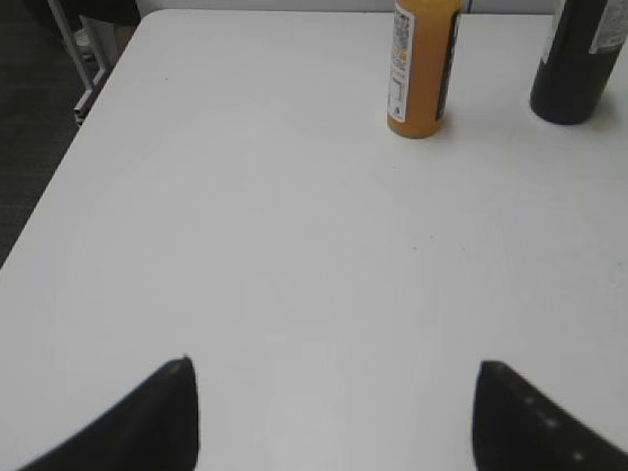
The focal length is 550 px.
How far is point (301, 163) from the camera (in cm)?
47.4
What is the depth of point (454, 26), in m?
0.42
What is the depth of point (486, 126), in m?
0.50
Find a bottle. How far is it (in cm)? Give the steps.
Pixel: (424, 23)
Edges: (390, 63), (449, 70)
Span in pixels = √((449 − 390)² + (70 − 63)²) = 59 px
True span ≈ 4.8 cm
Distance from the camera = focal length × true span ÷ span in pixels = 550 × 4.8 ÷ 59 = 44.7 cm
